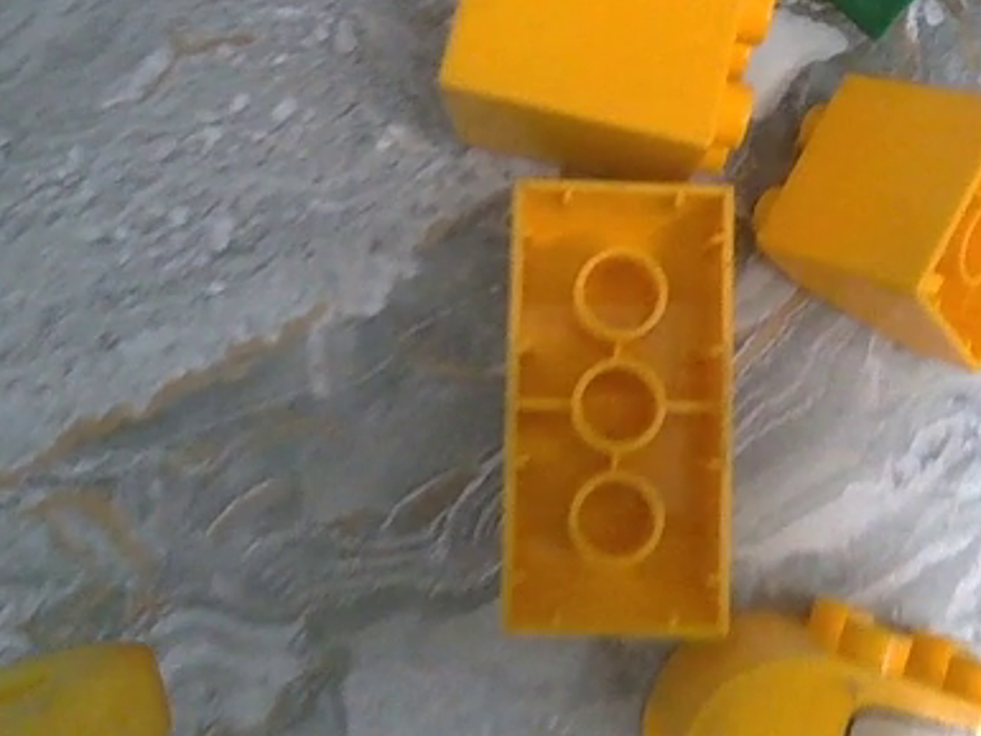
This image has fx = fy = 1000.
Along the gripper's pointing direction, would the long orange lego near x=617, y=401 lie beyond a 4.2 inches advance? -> No.
